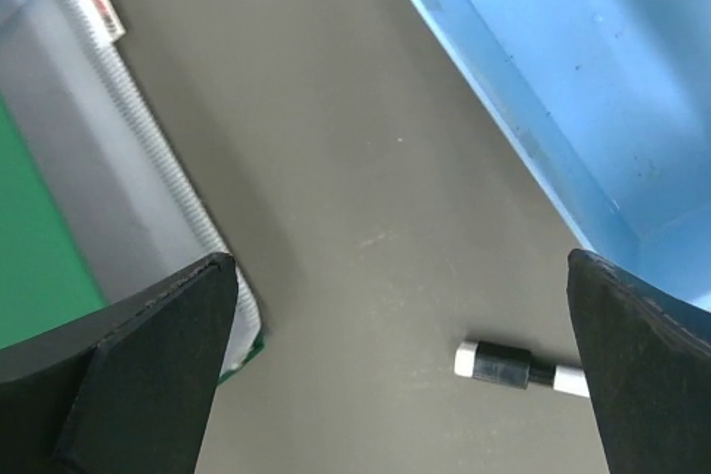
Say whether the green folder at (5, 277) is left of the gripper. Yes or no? Yes
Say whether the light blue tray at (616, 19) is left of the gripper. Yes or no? No
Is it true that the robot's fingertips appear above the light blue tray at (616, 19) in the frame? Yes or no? No.
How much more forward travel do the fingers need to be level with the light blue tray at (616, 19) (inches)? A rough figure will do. Still 4 in.
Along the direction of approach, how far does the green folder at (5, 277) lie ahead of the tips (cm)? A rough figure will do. About 4 cm along the axis.
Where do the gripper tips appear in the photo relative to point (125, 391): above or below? In the photo, the gripper tips are above point (125, 391).
